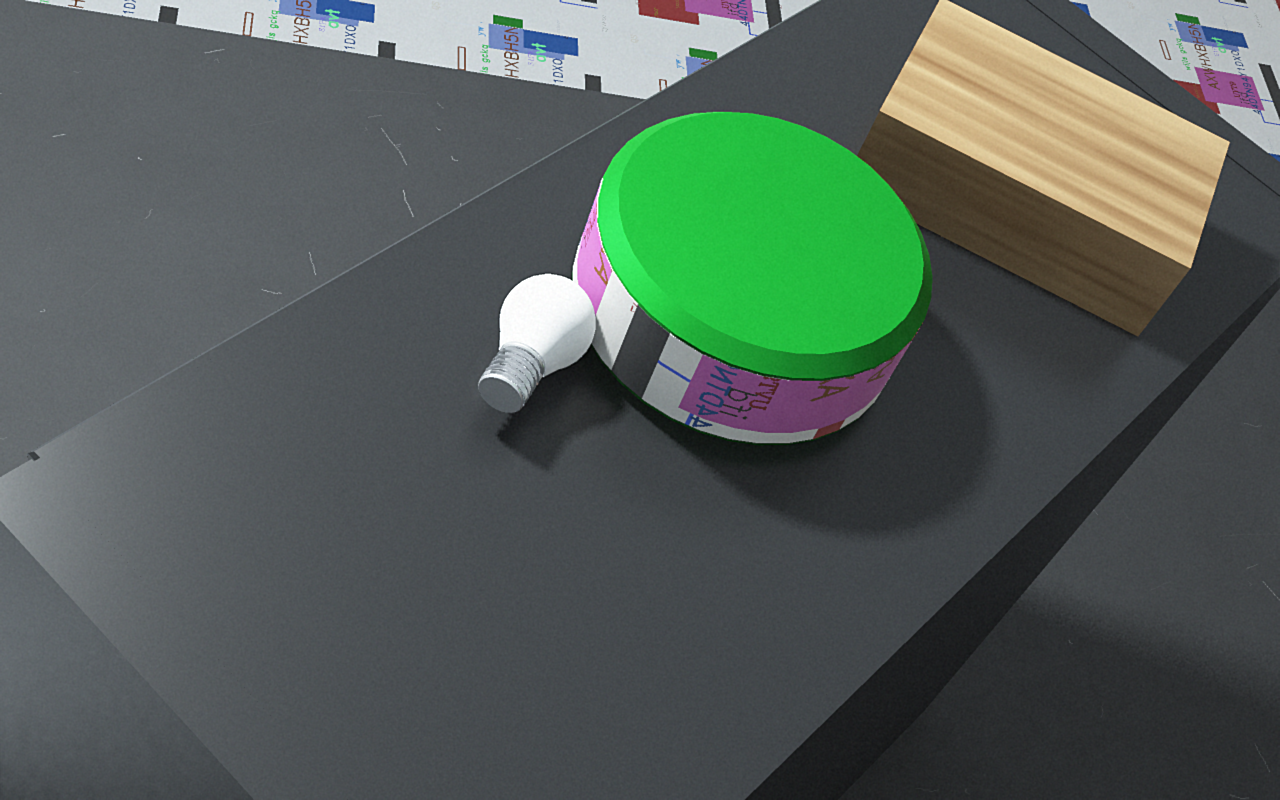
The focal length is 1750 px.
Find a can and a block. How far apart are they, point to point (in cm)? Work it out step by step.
Can: pixel (751, 277), depth ≈ 40.9 cm
Block: pixel (1045, 167), depth ≈ 47.0 cm
Offset in the image plane ≈ 8.9 cm
Depth offset = 47.0 - 40.9 = 6.1 cm
Straight-line distance = √(offset in the image plane² + depth offset²) = √(8.9² + 6.1²) = 10.8 cm
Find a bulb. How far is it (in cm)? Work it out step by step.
Location: (537, 338)
Opposite edges: (502, 308), (555, 370)
Apparent span = √((555 - 502)² + (370 - 308)²) = 82 px
Real span ≈ 1.9 cm
Depth = focal length · real span / apparent span = 1750 · 1.9 / 82 = 40.5 cm
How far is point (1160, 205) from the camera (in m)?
0.473
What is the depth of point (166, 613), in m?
0.358
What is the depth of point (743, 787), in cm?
36.9
